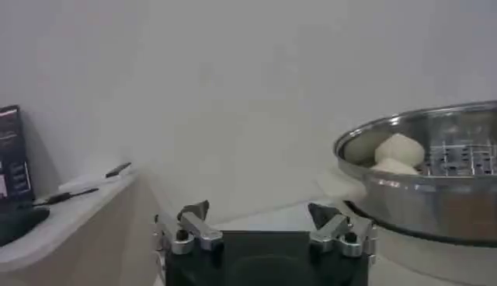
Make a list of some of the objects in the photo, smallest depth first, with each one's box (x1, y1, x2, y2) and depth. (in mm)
1. stainless steel steamer pot: [334, 101, 497, 247], 239 mm
2. white steamed bun: [371, 158, 419, 175], 353 mm
3. white steamed bun: [375, 134, 425, 166], 426 mm
4. black computer mouse: [0, 208, 50, 246], 444 mm

